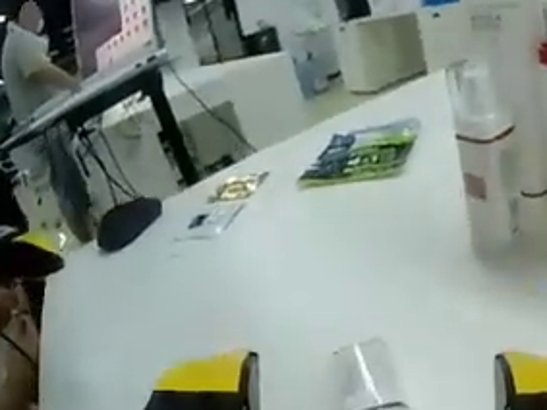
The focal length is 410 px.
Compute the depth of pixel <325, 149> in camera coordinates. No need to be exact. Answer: The camera is 51 cm from pixel <325, 149>.
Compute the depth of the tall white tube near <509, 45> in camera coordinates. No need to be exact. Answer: The camera is 18 cm from the tall white tube near <509, 45>.
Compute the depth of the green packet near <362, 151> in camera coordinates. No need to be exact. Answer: The camera is 46 cm from the green packet near <362, 151>.
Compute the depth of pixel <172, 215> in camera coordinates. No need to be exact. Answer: The camera is 50 cm from pixel <172, 215>.
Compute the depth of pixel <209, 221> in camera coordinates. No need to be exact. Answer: The camera is 44 cm from pixel <209, 221>.
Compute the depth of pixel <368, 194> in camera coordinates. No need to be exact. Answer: The camera is 38 cm from pixel <368, 194>.
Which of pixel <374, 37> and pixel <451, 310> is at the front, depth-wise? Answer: Pixel <451, 310> is nearer.
